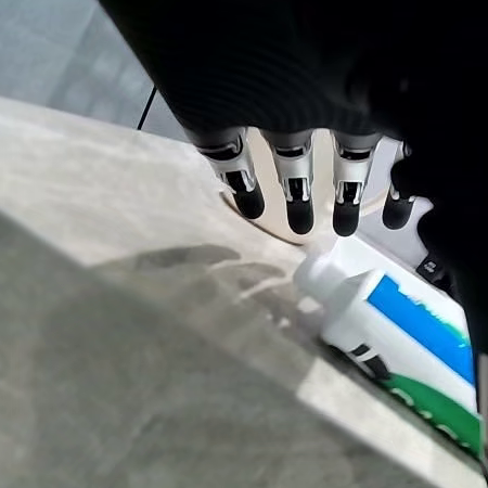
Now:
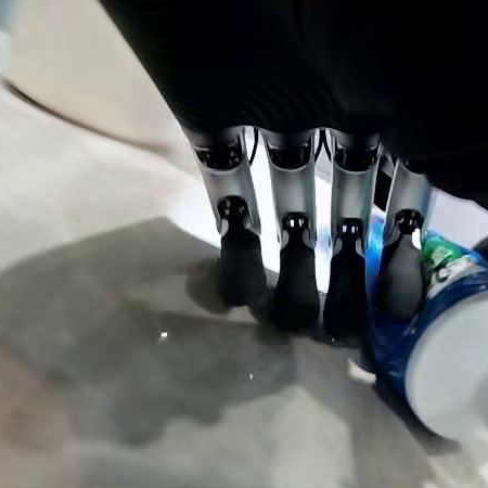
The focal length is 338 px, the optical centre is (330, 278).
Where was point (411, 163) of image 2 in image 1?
on the gripper
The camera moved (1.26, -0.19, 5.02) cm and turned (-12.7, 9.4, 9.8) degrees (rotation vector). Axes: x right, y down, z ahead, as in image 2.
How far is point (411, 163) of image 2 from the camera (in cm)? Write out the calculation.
In image 1: it moves with the camera, so can't triangulate
Depth by eye ~ 7.4 cm
